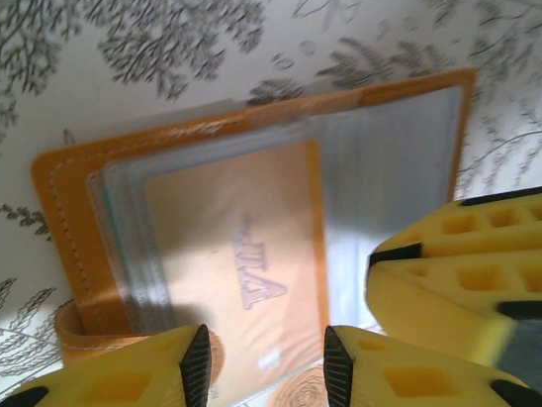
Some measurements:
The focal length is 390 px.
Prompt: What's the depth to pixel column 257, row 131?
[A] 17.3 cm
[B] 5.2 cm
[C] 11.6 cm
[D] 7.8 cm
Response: C

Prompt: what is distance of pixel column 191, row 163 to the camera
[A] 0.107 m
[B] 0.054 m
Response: A

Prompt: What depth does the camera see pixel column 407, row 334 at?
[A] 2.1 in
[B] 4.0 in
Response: B

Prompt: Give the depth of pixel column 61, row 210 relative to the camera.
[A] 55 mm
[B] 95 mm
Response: B

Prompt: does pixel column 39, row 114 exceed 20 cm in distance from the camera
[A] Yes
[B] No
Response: B

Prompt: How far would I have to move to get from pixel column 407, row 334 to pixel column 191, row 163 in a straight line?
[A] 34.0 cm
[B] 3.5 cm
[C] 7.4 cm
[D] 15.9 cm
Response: C

